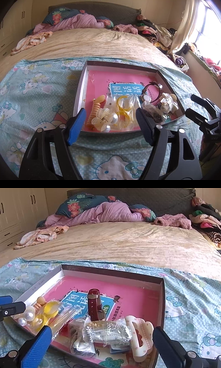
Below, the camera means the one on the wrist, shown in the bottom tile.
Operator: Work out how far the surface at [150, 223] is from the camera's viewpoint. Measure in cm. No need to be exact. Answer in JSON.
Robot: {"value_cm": 122}
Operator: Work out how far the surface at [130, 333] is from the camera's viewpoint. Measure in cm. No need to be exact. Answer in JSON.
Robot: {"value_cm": 16}
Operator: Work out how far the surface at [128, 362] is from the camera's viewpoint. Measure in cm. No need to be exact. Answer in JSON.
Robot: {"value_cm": 16}
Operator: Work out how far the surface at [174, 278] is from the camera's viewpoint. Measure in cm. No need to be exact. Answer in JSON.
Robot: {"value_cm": 34}
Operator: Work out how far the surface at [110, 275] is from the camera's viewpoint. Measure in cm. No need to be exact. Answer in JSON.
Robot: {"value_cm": 33}
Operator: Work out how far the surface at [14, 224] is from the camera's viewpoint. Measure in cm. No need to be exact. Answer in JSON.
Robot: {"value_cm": 169}
